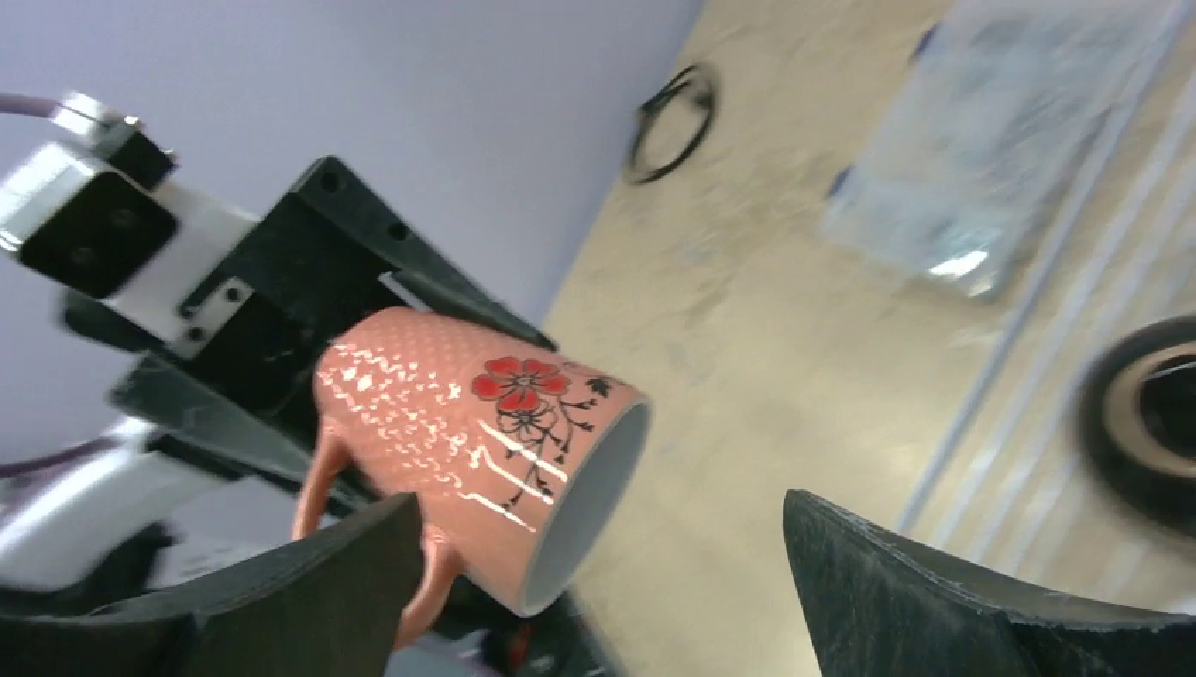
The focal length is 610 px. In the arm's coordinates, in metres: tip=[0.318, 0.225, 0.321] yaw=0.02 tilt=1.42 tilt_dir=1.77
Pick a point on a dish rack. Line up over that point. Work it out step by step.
Dish rack: at (1010, 507)
Spot straight below the gripper: (1064, 630)
Gap right in the picture ≈ -0.002 m
Gap up in the picture ≈ 0.065 m
Picture right, in the arm's axes = (cos(yaw), sin(yaw)) = (cos(0.02), sin(0.02)) = (1.000, 0.020)
Picture up, in the arm's axes = (-sin(yaw), cos(yaw)) = (-0.020, 1.000)
Move = gap right × picture right + gap up × picture up = -0.002 × (1.000, 0.020) + 0.065 × (-0.020, 1.000) = (-0.003, 0.065) m
New position = tip + move = (0.318, 0.225) + (-0.003, 0.065) = (0.315, 0.290) m
Length of the move = √((-0.003)² + 0.065²) = 0.065 m
Lined up before the move (within 0.02 m)? 0.065 ≥ 0.02, so no
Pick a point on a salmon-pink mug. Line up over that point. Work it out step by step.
Salmon-pink mug: at (476, 422)
Spot straight below the gripper: (1064, 630)
Gap right in the picture ≈ -0.035 m
Gap up in the picture ≈ 0.030 m
Picture right, in the arm's axes = (cos(yaw), sin(yaw)) = (cos(0.02), sin(0.02)) = (1.000, 0.020)
Picture up, in the arm's axes = (-sin(yaw), cos(yaw)) = (-0.020, 1.000)
Move = gap right × picture right + gap up × picture up = -0.035 × (1.000, 0.020) + 0.030 × (-0.020, 1.000) = (-0.036, 0.029) m
New position = tip + move = (0.318, 0.225) + (-0.036, 0.029) = (0.282, 0.254) m
Length of the move = √((-0.036)² + 0.029²) = 0.046 m
Lined up before the move (within 0.02 m)? 0.046 ≥ 0.02, so no
